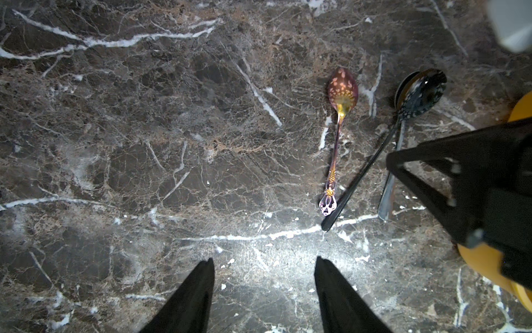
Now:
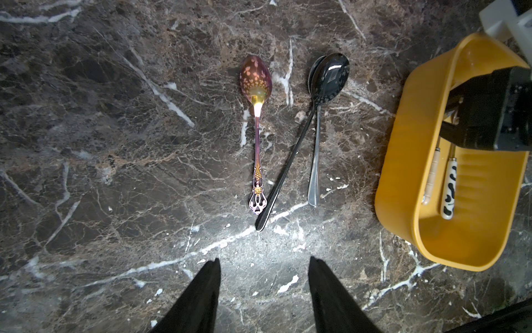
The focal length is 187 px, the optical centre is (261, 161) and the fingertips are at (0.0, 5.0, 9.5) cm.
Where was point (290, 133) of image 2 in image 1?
[369, 144]
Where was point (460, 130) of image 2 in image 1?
out of view
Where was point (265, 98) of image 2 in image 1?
[350, 107]
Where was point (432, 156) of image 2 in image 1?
out of view
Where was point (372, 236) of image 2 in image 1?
[449, 271]
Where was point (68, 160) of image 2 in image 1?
[187, 139]
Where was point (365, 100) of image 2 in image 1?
[458, 120]
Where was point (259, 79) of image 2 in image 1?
[345, 89]
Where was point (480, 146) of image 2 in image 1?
out of view
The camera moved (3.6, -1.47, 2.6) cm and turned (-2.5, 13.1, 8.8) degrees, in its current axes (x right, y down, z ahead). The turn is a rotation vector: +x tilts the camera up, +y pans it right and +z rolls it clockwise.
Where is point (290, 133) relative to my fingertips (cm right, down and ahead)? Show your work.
Match in image 1: (369, 144)
Lens distortion: small
Corrected for the turn = (369, 144) rotated by (2.5, -13.1, -8.8) degrees = (314, 126)
Disparity in x = 314 - 290 = 24 px
Pixels from centre = 314 - 261 = 53 px
Depth = (focal length * move right - pixels from centre * move ahead) / disparity = (187 * 3.6 - 53 * 2.6) / 24 = (673.2 - 137.8) / 24 = 535.4 / 24 = 22.3 cm
Right of the camera ~ 3.5 cm
Down from the camera ~ -3.1 cm
Offset = (right, down, depth) - fingertips = (3.5, -3.1, 22.3) - (0.0, 5.0, 9.5) = (3.5, -8.1, 12.8) cm
Between the fingers? no
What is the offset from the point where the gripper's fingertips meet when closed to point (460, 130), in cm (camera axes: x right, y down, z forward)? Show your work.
Match in image 1: out of view, so can't triangulate
Depth by eye ~ 19.5 cm
Right of the camera ~ 20.9 cm
Down from the camera ~ -3.0 cm
Offset = (right, down, depth) - fingertips = (20.9, -3.0, 19.5) - (0.0, 5.0, 9.5) = (20.9, -8.0, 10.0) cm
Between the fingers? no
